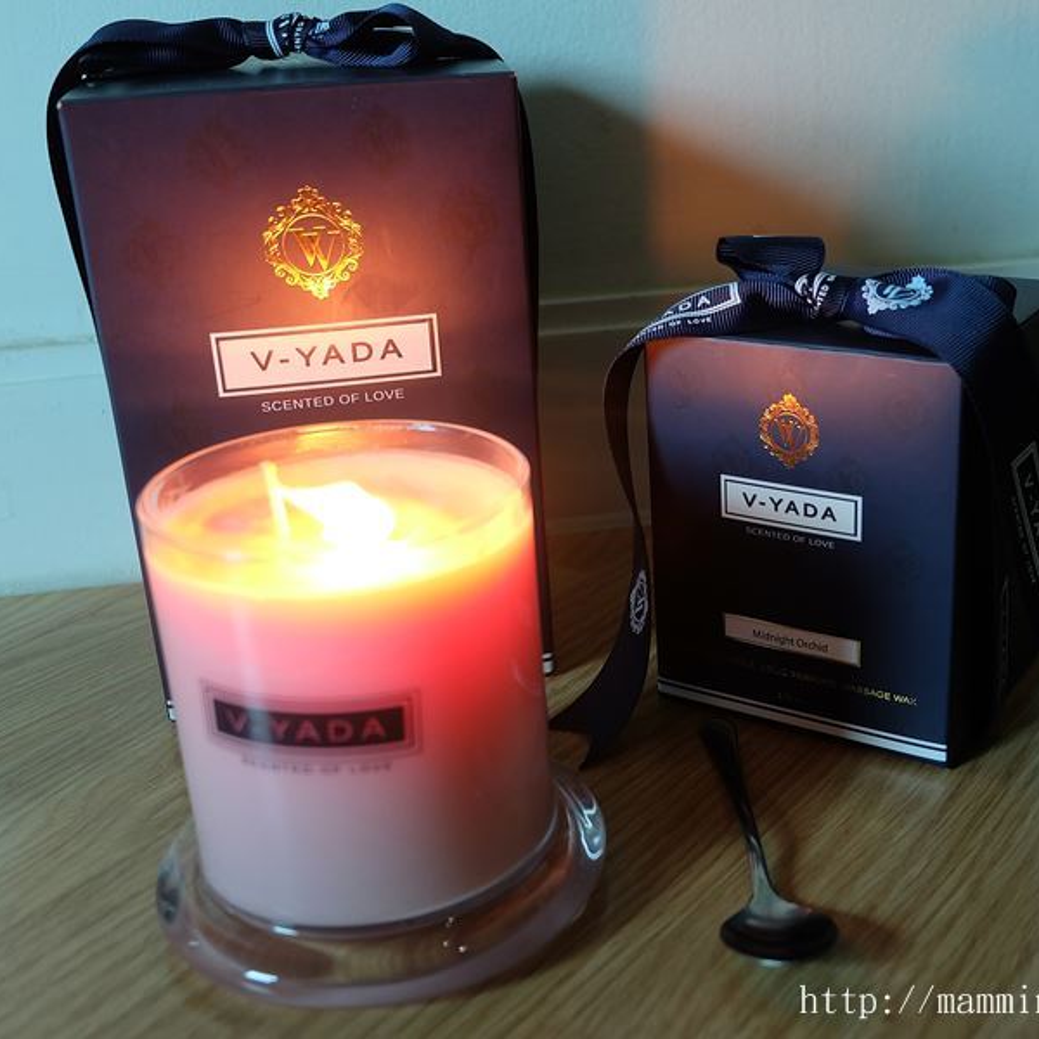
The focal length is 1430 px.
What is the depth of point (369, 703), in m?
0.287
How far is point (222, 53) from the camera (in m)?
0.394
